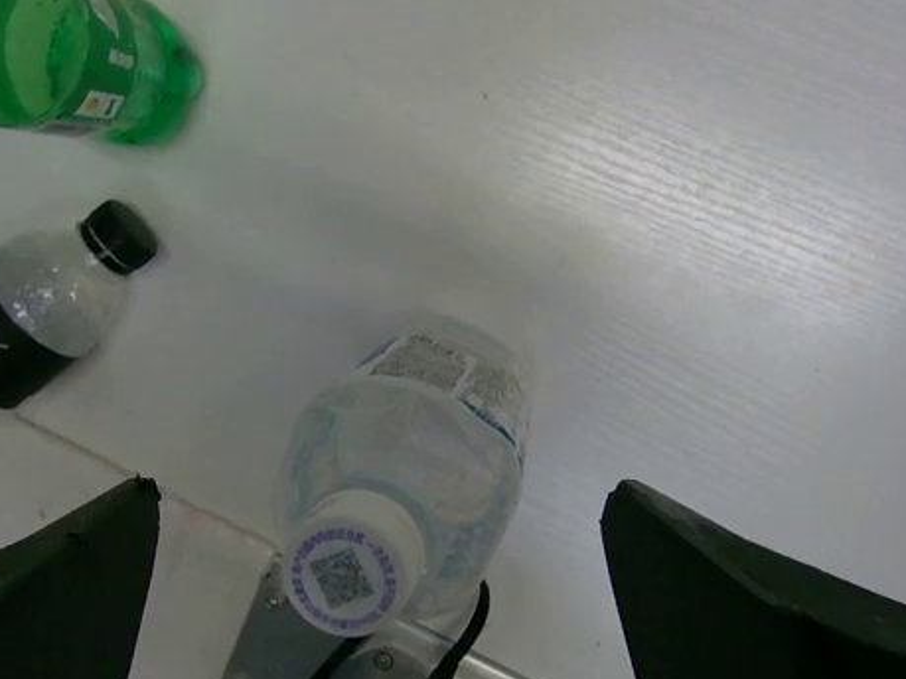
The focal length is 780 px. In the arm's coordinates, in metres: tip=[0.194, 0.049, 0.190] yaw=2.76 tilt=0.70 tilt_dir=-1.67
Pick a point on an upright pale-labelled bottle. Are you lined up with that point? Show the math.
Upright pale-labelled bottle: pixel (409, 464)
Where the gripper would land if lowered straight down: (428, 429)
Error right in the picture: about -0.002 m
Error up in the picture: about -0.007 m
Picture right, in the arm's axes = (cos(yaw), sin(yaw)) = (cos(2.76), sin(2.76)) = (-0.928, 0.372)
Picture up, in the arm's axes = (-sin(yaw), cos(yaw)) = (-0.372, -0.928)
Move = error right * picture right + error up * picture up = -0.002 * (-0.928, 0.372) + (-0.007) * (-0.372, -0.928) = (0.004, 0.006) m
Goal = tip + move = (0.194, 0.049) + (0.004, 0.006) = (0.198, 0.055) m
Distance to move = sqrt(0.004^2 + 0.006^2) = 0.007 m
Lined up (within 0.02 m)? 0.007 < 0.02, so yes
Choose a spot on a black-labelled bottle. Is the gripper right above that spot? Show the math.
Black-labelled bottle: pixel (14, 316)
Where the gripper would land if lowered straight down: (428, 429)
Error right in the picture: about -0.195 m
Error up in the picture: about 0.017 m
Picture right, in the arm's axes = (cos(yaw), sin(yaw)) = (cos(2.76), sin(2.76)) = (-0.928, 0.372)
Picture up, in the arm's axes = (-sin(yaw), cos(yaw)) = (-0.372, -0.928)
Move = error right * picture right + error up * picture up = -0.195 * (-0.928, 0.372) + 0.017 * (-0.372, -0.928) = (0.175, -0.088) m
Goal = tip + move = (0.194, 0.049) + (0.175, -0.088) = (0.369, -0.039) m
Distance to move = sqrt(0.175^2 + (-0.088)^2) = 0.196 m
Lined up (within 0.02 m)? 0.196 >= 0.02, so no
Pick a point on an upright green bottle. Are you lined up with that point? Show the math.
Upright green bottle: pixel (6, 30)
Where the gripper would land if lowered straight down: (428, 429)
Error right in the picture: about -0.136 m
Error up in the picture: about 0.113 m
Picture right, in the arm's axes = (cos(yaw), sin(yaw)) = (cos(2.76), sin(2.76)) = (-0.928, 0.372)
Picture up, in the arm's axes = (-sin(yaw), cos(yaw)) = (-0.372, -0.928)
Move = error right * picture right + error up * picture up = -0.136 * (-0.928, 0.372) + 0.113 * (-0.372, -0.928) = (0.084, -0.155) m
Goal = tip + move = (0.194, 0.049) + (0.084, -0.155) = (0.278, -0.106) m
Distance to move = sqrt(0.084^2 + (-0.155)^2) = 0.176 m
Lined up (within 0.02 m)? 0.176 >= 0.02, so no
